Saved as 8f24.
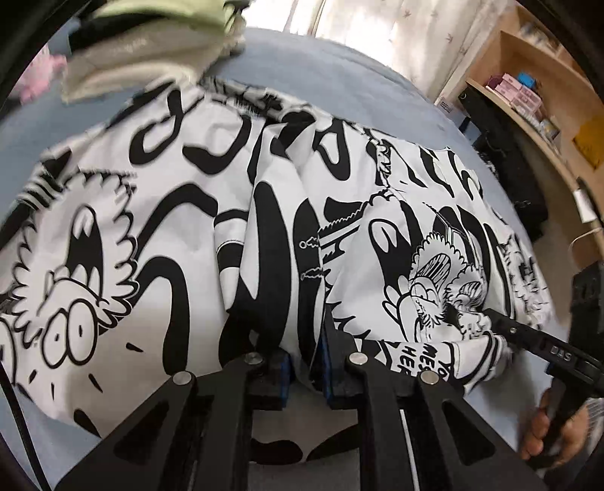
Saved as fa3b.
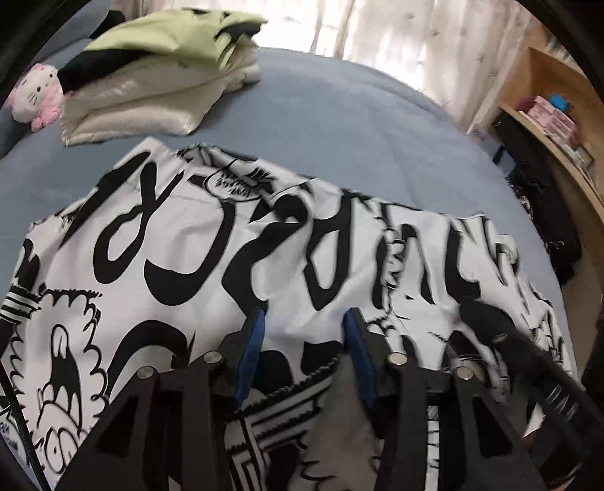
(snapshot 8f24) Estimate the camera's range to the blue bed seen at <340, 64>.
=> ~53.6 cm
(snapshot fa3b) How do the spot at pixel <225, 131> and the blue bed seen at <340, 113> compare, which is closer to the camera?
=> The spot at pixel <225, 131>
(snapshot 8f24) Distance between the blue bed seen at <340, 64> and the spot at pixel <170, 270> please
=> ~76.8 cm
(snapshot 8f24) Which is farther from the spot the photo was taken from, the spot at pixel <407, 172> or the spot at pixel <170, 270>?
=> The spot at pixel <407, 172>
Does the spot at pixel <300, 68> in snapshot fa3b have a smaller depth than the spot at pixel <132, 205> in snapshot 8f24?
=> No
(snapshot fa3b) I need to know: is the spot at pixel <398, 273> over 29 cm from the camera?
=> No
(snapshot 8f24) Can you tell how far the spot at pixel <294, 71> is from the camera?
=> ~37.5 cm
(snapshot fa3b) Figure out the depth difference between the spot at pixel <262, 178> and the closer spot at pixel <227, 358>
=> ~8.3 cm
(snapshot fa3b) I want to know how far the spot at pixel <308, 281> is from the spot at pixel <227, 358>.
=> ~7.1 cm
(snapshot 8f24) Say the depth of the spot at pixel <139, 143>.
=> ~11.9 cm
